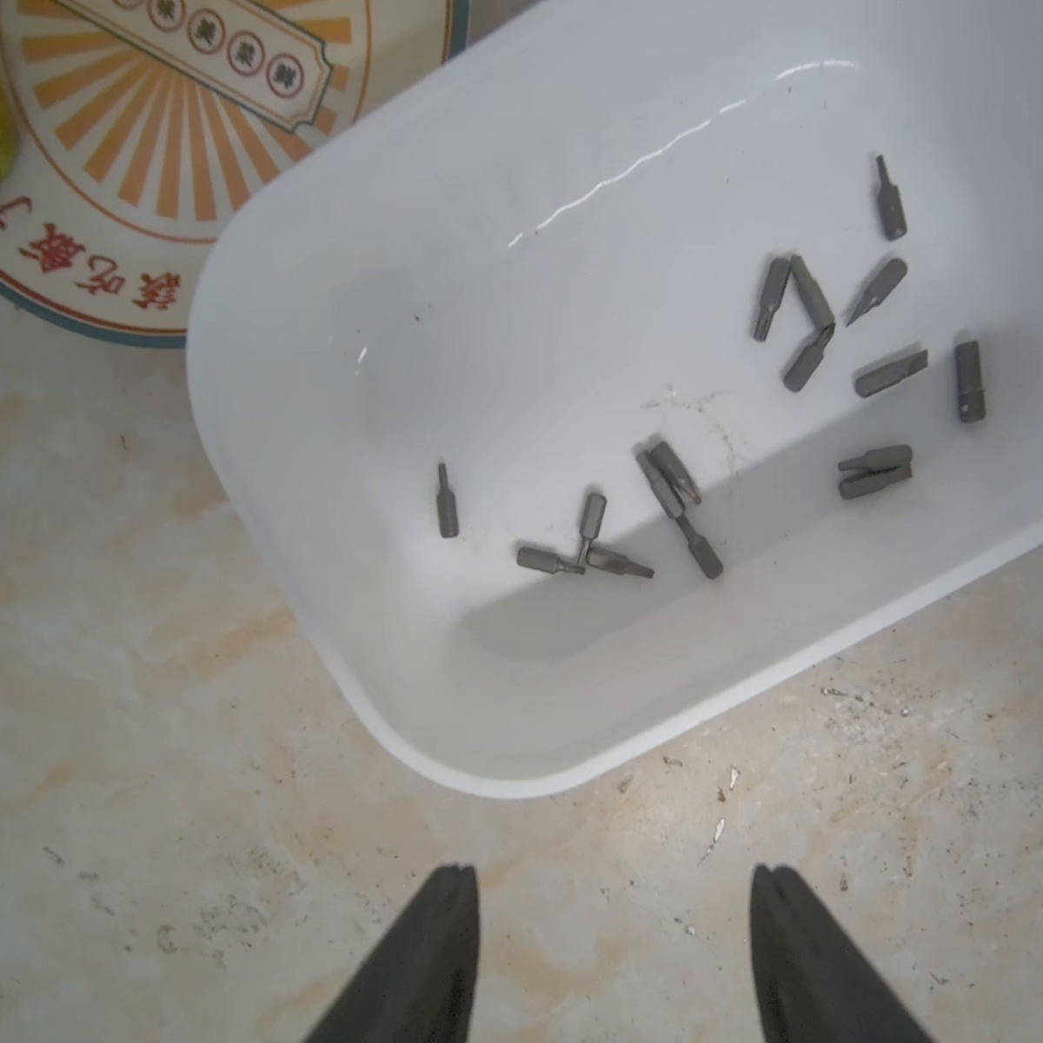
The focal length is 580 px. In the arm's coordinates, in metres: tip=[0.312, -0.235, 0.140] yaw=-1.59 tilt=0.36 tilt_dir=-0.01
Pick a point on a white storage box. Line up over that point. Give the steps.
White storage box: pixel (510, 316)
Going straight down, the gripper lands at: (589, 646)
Offset right in the picture ≈ -0.028 m
Offset up in the picture ≈ 0.109 m
Picture right, in the arm's axes = (cos(yaw), sin(yaw)) = (cos(-1.59), sin(-1.59)) = (-0.019, -1.000)
Picture up, in the arm's axes = (-sin(yaw), cos(yaw)) = (1.000, -0.019)
Move = offset right × picture right + offset up × picture up = -0.028 × (-0.019, -1.000) + 0.109 × (1.000, -0.019) = (0.110, 0.026) m
Target = tip + move = (0.312, -0.235) + (0.110, 0.026) = (0.422, -0.209) m
Length of the move = √(0.110² + 0.026²) = 0.113 m
Lined up before the move (within 0.02 m)? 0.113 ≥ 0.02, so no
